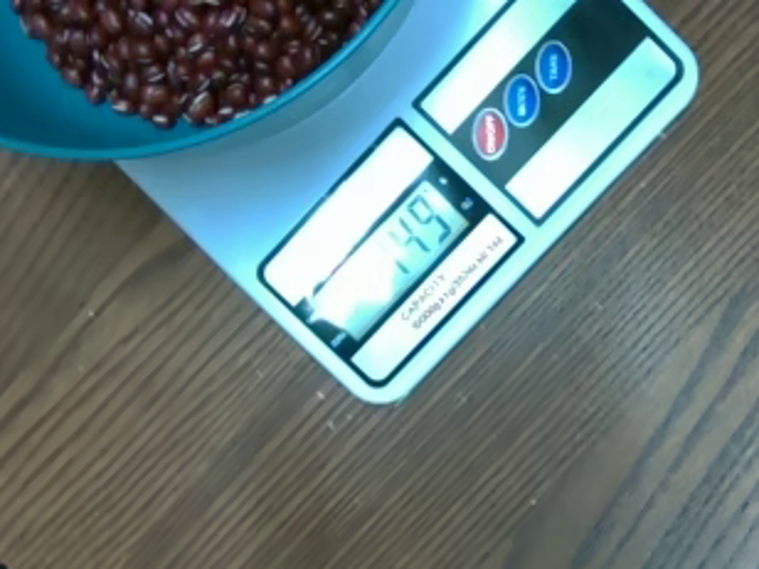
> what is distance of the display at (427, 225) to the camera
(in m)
0.254 meters
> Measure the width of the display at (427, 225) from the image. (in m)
0.020 meters
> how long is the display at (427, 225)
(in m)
0.053 meters
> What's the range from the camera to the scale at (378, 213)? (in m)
0.255 meters
